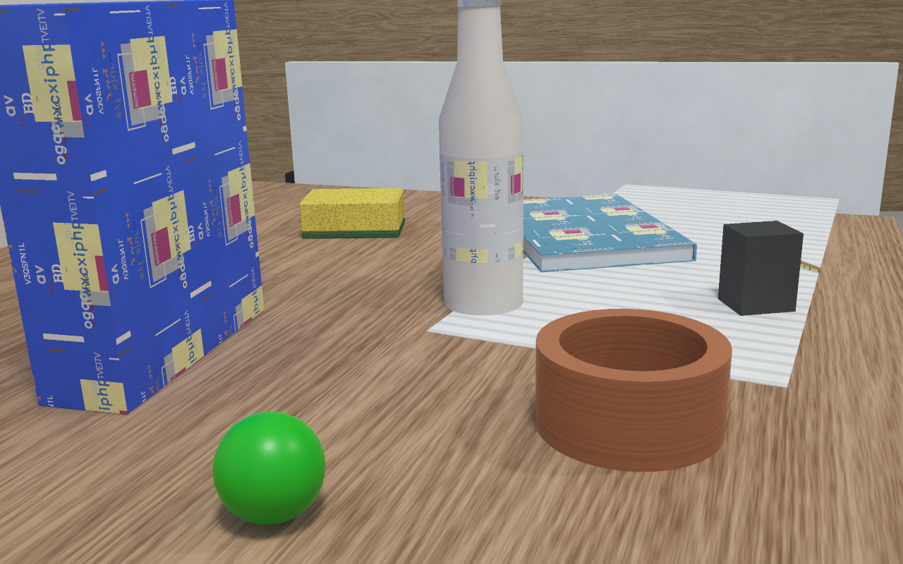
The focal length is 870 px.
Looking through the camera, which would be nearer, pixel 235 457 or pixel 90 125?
pixel 235 457

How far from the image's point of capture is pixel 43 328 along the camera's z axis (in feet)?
1.62

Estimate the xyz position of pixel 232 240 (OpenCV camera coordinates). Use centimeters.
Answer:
(-15.1, -2.9, 60.5)

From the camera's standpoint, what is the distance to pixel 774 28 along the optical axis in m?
4.02

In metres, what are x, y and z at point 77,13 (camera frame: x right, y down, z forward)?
(-0.187, -0.134, 0.438)

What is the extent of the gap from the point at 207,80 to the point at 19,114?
0.442 ft

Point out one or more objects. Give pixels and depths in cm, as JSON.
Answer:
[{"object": "sponge", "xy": [352, 213], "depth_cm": 84.1}, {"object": "bottle", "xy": [481, 172], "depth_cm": 60.2}]

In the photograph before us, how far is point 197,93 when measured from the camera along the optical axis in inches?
21.67

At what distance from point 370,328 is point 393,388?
10.4 centimetres

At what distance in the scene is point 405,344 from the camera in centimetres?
58.8

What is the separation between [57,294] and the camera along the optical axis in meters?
0.48

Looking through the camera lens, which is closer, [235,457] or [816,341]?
[235,457]

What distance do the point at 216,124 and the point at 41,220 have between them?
142 millimetres

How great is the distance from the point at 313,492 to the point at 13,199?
0.787 feet

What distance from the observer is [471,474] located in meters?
0.43

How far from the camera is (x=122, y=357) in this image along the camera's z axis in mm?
489

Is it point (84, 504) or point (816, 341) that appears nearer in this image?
point (84, 504)

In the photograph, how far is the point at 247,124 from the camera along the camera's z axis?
4217mm
